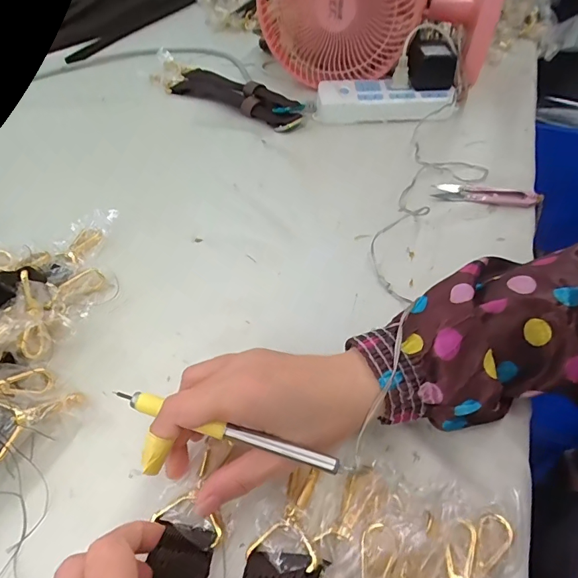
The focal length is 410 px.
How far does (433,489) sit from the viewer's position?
0.248 meters

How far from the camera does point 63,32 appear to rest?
34.39 inches

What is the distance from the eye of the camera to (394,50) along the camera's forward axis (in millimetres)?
608

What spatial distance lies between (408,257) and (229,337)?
0.189 metres

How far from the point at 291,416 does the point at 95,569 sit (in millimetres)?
112

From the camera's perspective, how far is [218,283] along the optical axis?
37.8 cm

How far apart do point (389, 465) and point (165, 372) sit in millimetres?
174

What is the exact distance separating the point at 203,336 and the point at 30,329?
4.89 inches

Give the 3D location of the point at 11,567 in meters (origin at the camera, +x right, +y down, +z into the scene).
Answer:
(-0.156, 0.157, 0.232)

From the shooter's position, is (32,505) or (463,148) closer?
(32,505)

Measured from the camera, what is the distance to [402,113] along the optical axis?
0.559 meters

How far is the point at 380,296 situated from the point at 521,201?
19.7 centimetres

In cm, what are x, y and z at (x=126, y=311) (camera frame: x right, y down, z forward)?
(-14.1, 1.9, 35.6)

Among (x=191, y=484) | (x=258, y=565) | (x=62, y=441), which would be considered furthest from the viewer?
(x=62, y=441)

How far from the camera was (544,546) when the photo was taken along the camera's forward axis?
25.0 cm

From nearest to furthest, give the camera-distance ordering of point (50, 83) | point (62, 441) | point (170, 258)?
point (62, 441) → point (170, 258) → point (50, 83)

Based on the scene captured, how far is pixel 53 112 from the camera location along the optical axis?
26.05 inches

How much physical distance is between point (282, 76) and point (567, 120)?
1.119 metres

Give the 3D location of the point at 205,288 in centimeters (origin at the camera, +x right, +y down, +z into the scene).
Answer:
(-7.6, -0.1, 37.5)

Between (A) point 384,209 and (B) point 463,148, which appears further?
(B) point 463,148

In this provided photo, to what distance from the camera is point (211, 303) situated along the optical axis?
36.4cm

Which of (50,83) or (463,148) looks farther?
(50,83)

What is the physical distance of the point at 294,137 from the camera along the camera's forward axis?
554 mm
